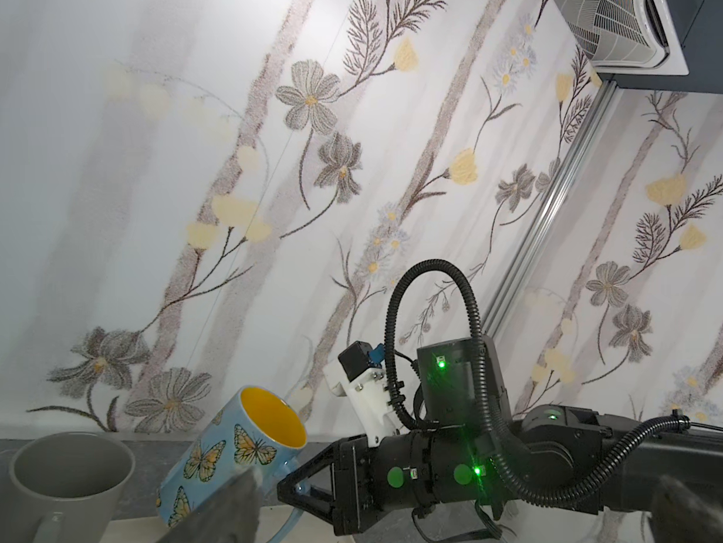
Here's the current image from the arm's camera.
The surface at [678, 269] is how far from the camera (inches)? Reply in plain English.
From the viewpoint of this photo, the surface at [678, 269] is 25.4 in away.
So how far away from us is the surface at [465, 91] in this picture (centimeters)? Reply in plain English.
The distance between the lens and the surface at [465, 91] is 72.5 cm.
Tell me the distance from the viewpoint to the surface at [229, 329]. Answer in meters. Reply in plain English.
Measured from the camera, the surface at [229, 329] is 0.684 m away.
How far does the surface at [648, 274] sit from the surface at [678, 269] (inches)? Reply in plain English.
The straight-line distance between the surface at [678, 269] and the surface at [648, 274] is 2.1 in.
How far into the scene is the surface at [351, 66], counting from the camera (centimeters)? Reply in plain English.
The z-distance from the camera to the surface at [351, 66] is 62.5 cm.
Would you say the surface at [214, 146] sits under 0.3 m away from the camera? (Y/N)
N
